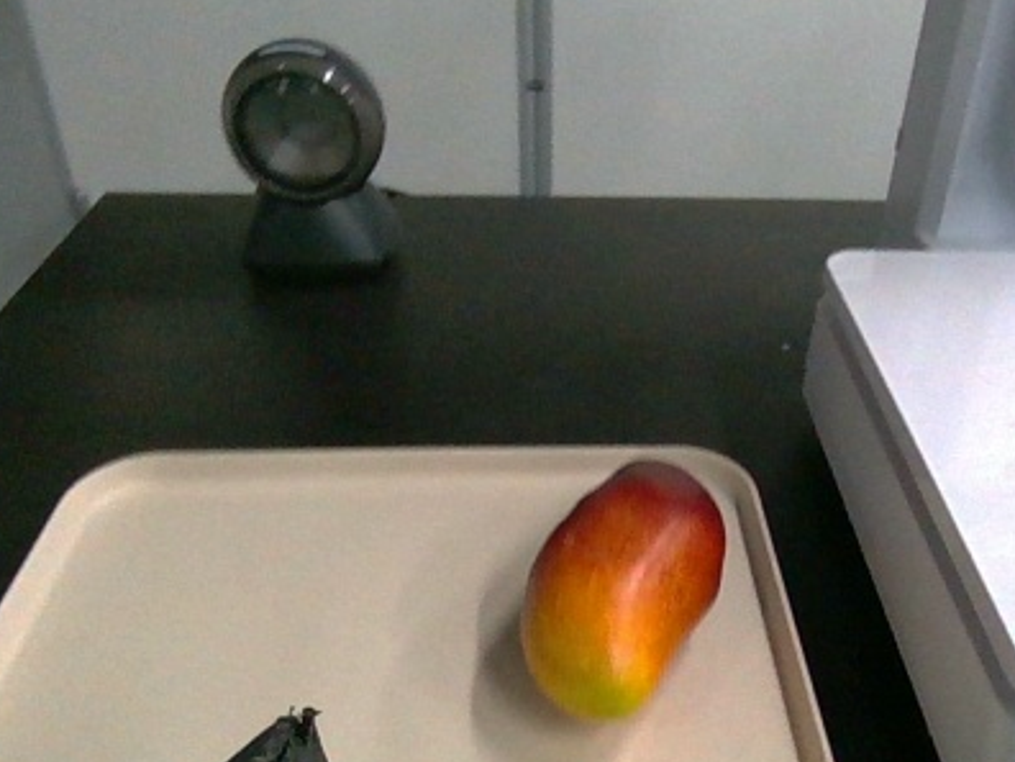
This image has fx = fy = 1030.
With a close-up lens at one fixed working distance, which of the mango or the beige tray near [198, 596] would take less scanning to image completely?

the mango

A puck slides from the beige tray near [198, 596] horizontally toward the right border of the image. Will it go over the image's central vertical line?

yes

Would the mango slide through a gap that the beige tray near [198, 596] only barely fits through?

yes

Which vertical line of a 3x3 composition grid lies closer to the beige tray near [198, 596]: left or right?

left

